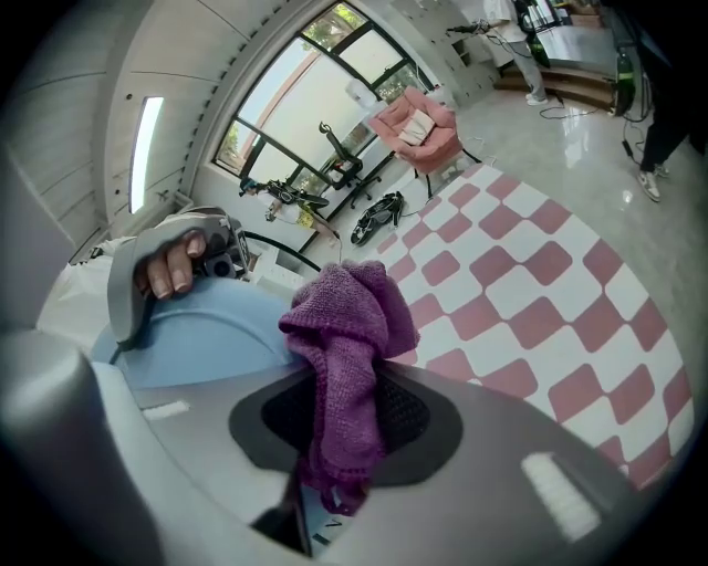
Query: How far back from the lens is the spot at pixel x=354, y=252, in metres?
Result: Close to 2.19 m.
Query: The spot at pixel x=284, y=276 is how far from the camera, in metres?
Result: Depth: 2.94 m.
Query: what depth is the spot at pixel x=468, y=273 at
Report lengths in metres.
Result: Approximately 0.32 m.
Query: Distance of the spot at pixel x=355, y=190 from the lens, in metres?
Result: Roughly 2.76 m from the viewpoint.
